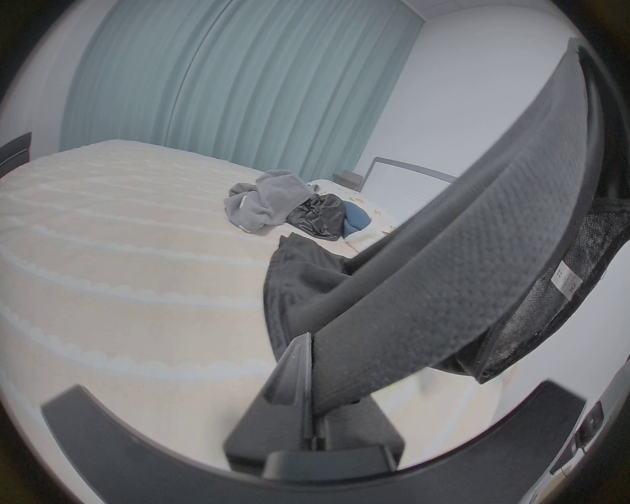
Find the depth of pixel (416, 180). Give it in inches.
34.9 in
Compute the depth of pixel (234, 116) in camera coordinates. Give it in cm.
103.0 cm
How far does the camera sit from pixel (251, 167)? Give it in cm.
129.8 cm
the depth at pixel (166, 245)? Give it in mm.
194 mm
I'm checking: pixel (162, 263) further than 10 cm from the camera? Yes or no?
yes
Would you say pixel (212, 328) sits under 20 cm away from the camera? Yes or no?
yes
